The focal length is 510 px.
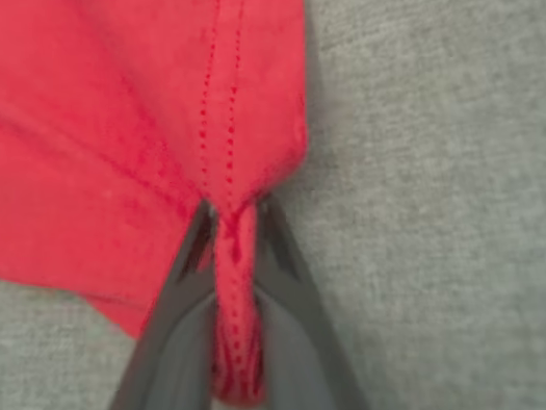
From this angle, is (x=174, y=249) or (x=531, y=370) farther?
(x=174, y=249)

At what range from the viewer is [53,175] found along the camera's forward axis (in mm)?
114

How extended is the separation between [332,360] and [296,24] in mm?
67

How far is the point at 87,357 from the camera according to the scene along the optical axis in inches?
4.07

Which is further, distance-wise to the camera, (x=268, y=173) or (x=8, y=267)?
(x=8, y=267)

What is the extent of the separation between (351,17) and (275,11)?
0.015m

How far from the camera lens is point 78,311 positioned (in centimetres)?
10.7

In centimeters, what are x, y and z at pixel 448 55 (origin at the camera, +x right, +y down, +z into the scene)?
(3.1, -2.7, 9.3)

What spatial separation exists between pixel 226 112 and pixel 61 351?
60 mm

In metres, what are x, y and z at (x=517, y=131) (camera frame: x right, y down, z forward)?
(0.039, -0.012, 0.086)

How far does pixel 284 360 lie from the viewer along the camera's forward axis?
0.069m

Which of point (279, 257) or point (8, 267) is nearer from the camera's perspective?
point (279, 257)

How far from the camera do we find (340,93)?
99 millimetres

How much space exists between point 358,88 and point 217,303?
0.048m

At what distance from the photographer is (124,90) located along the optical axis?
0.116 metres

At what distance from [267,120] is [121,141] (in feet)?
0.121

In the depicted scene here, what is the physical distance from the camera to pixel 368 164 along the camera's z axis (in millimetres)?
93

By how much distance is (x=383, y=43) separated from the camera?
0.098 metres

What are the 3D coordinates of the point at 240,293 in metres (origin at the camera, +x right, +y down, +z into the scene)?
(-0.005, 0.014, 0.080)

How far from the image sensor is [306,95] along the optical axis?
0.333 ft

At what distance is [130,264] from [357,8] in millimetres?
68
